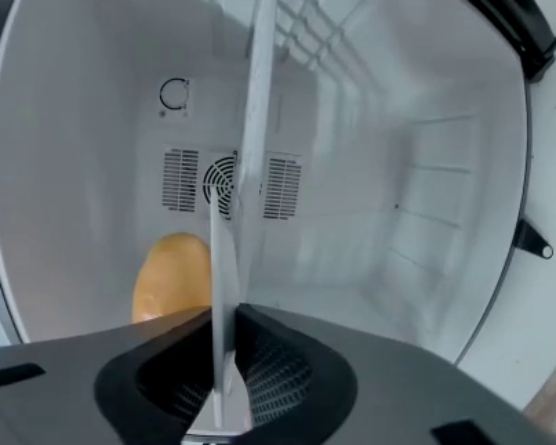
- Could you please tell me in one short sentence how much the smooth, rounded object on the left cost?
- I'm sorry, but I can't tell its price from the photo.
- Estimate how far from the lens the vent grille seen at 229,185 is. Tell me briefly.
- About 0.271 metres.
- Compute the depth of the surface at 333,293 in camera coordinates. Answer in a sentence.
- I'd say 0.352 metres.
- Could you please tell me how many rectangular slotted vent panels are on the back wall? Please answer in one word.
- Two
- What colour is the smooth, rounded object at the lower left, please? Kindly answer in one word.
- Orange
